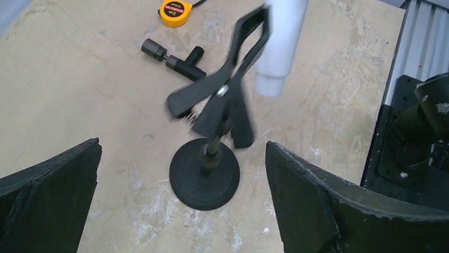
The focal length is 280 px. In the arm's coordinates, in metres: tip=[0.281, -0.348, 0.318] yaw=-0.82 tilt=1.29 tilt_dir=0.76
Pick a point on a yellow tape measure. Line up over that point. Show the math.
Yellow tape measure: at (176, 10)
Where the gripper would land: (196, 202)
Gap right in the image ≈ -0.038 m
Gap up in the image ≈ 0.352 m
Image right, in the arm's axes = (cos(yaw), sin(yaw)) = (cos(-0.82), sin(-0.82)) = (0.682, -0.731)
Image up, in the arm's axes = (-sin(yaw), cos(yaw)) = (0.731, 0.682)
Move = gap right · image right + gap up · image up = -0.038 · (0.682, -0.731) + 0.352 · (0.731, 0.682) = (0.231, 0.268) m
Goal = tip + move = (0.281, -0.348) + (0.231, 0.268) = (0.512, -0.080) m
Distance to move = √(0.231² + 0.268²) = 0.354 m
Lined up already (within 0.02 m)? 0.354 ≥ 0.02, so no
